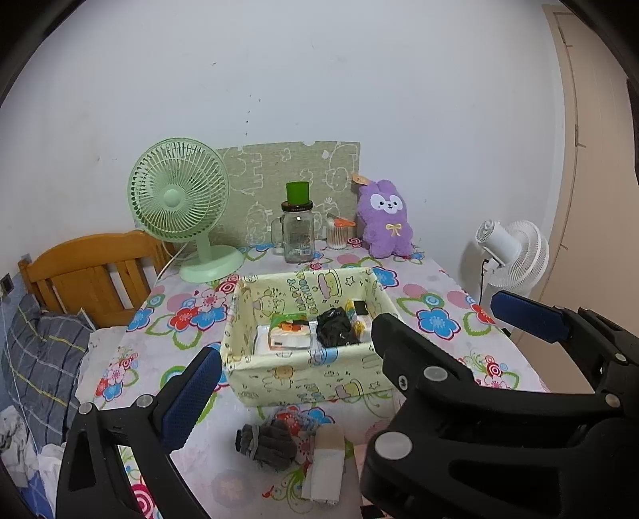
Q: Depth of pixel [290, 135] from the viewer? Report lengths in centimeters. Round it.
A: About 55 cm.
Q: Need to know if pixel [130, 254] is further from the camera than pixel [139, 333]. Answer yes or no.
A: Yes.
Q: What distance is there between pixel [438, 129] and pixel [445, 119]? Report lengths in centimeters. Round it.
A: About 5 cm.
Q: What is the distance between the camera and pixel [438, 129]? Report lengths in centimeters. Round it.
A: About 59 cm.
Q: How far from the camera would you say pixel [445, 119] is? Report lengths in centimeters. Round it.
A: About 57 cm.
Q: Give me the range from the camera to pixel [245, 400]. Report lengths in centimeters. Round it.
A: About 25 cm.
